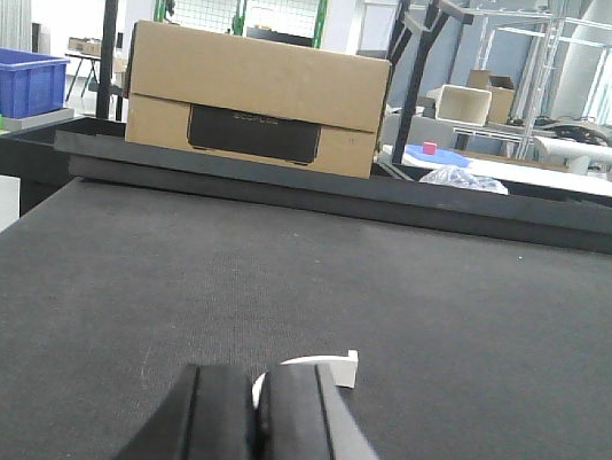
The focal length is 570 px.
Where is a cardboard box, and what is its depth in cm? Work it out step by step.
Position in the image: (209, 93)
Opposite edges: (130, 80), (379, 119)
Size in the image = sqrt((379 - 130)^2 + (119 - 80)^2) = 252 px
Actual size ≈ 46.1 cm
Distance = focal length * actual size / size in the image = 570 * 46.1 / 252 = 104.3 cm
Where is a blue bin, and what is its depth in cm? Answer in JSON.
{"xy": [23, 80], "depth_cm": 164.4}
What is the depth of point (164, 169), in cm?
104.8
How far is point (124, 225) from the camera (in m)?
0.84
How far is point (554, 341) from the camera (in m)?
0.66
